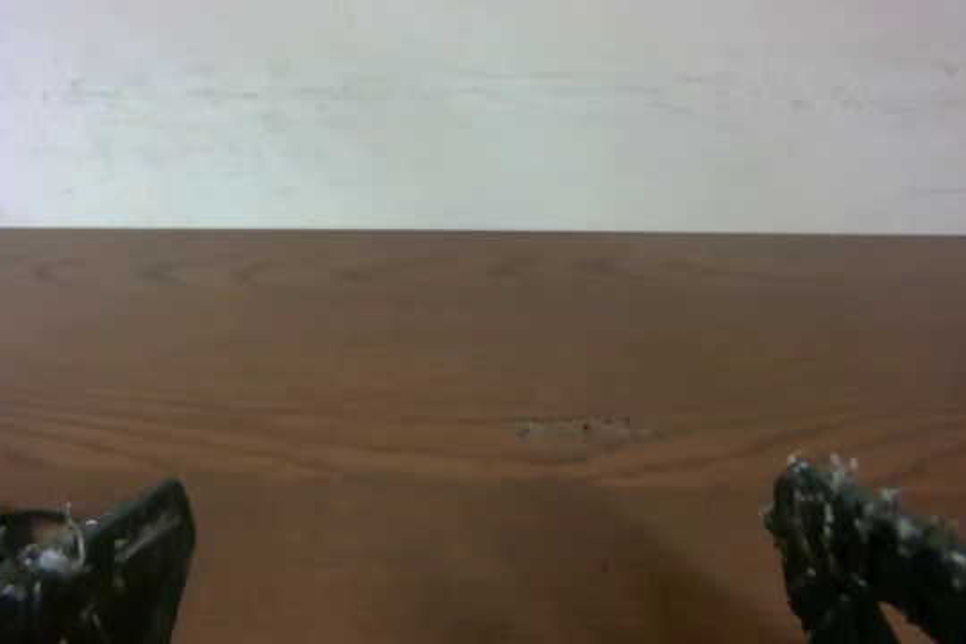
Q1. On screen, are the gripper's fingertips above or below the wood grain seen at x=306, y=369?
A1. Below.

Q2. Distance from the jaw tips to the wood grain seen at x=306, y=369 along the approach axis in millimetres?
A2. 284 mm.

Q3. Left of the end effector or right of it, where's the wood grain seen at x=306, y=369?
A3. Left.

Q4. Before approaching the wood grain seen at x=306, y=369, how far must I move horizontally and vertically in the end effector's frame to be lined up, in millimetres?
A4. Left by 115 mm / down by 130 mm.

